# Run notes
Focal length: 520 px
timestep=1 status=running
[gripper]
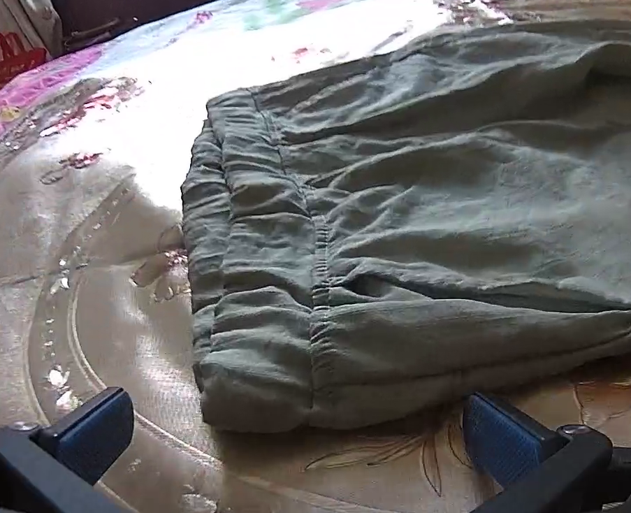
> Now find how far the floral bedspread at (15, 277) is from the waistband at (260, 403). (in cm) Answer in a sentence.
That's roughly 22.7 cm.
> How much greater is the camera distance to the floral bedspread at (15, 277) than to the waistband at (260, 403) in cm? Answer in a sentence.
The floral bedspread at (15, 277) is farther by 13.9 cm.
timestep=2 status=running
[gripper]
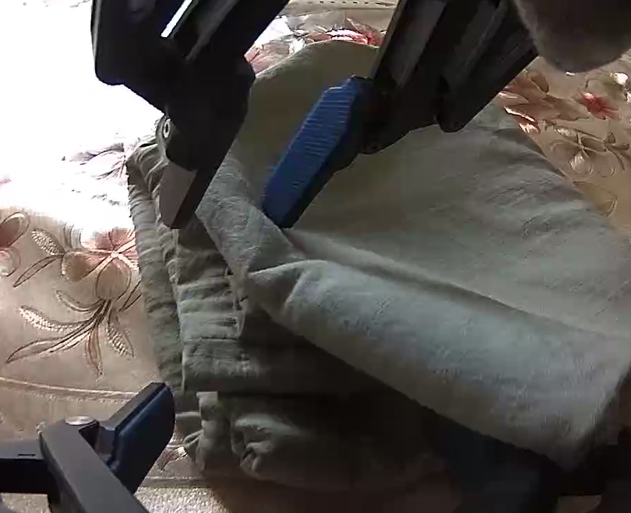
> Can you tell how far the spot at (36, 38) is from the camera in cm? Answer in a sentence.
The camera is 39.8 cm from the spot at (36, 38).
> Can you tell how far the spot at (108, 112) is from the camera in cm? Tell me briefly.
Maybe 30.5 cm.
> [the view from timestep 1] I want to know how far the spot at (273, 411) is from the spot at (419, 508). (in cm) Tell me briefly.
Looks like 5.5 cm.
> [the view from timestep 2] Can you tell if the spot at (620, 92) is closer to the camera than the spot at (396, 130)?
no
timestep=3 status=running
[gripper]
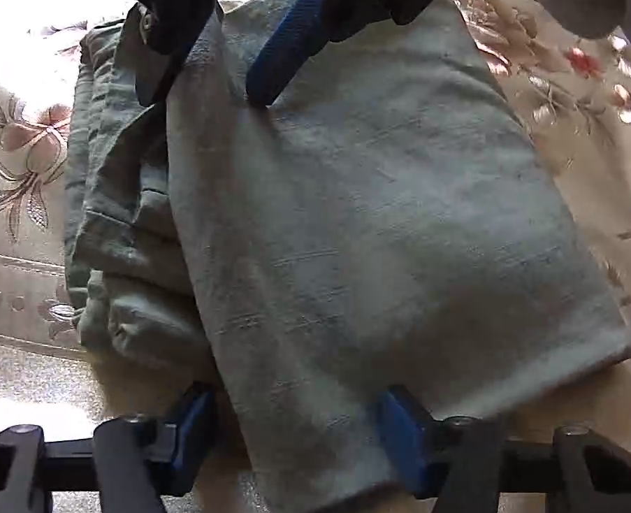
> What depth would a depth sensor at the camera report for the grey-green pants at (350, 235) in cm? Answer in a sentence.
That's 16.9 cm.
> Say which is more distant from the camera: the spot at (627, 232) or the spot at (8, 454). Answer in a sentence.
The spot at (627, 232) is farther.
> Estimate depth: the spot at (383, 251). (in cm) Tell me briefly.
About 16.8 cm from the camera.
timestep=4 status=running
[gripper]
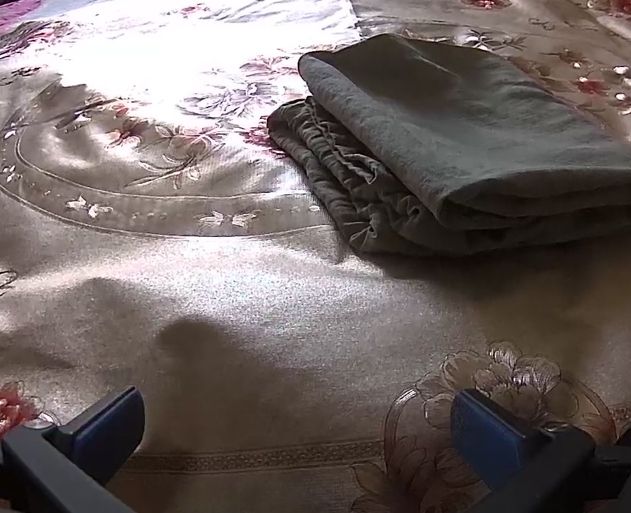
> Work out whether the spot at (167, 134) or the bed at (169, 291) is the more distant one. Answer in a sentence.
The spot at (167, 134) is further away.
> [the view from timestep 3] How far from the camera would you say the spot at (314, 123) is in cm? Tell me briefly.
18.8 cm.
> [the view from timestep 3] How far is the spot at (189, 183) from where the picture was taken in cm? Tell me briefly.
14.7 cm.
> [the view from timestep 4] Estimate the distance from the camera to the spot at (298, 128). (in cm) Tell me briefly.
Somewhere near 33.3 cm.
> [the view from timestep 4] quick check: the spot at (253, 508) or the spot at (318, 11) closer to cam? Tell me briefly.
the spot at (253, 508)
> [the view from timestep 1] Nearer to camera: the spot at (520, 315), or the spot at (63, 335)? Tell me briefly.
the spot at (520, 315)
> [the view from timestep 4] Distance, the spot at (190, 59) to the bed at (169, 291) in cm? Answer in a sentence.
My estimate is 37.5 cm.
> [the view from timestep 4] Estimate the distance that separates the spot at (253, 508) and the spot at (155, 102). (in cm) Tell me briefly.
Somewhere around 36.4 cm.
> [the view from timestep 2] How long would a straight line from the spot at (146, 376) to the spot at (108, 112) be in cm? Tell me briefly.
Estimated: 19.6 cm.
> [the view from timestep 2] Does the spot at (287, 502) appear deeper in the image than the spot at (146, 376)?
no
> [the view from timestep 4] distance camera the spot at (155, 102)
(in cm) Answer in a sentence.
The spot at (155, 102) sits about 42.7 cm away.
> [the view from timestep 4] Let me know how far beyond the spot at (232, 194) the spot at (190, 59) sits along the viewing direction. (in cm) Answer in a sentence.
The spot at (190, 59) sits 20.8 cm further back.
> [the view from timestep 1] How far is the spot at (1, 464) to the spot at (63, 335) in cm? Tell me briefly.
Estimated: 18.0 cm.
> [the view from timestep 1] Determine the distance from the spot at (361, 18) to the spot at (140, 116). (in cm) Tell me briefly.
Just about 31.4 cm.
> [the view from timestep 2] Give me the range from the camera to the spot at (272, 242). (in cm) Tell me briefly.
Depth: 14.5 cm.
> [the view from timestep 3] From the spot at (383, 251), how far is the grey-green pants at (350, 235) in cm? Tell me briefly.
roughly 1.2 cm
